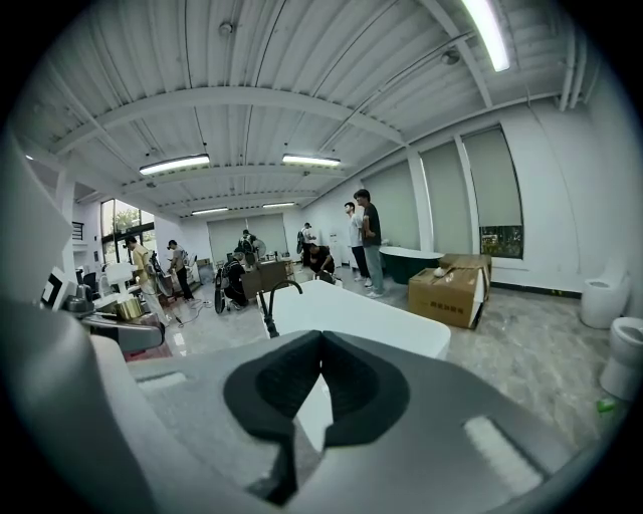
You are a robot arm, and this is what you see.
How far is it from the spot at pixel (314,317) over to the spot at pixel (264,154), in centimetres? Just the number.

324

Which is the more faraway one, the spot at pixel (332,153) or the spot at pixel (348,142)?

spot at pixel (332,153)

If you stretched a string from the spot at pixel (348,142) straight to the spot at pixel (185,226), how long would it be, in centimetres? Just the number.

623

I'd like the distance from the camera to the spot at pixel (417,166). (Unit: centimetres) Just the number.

253

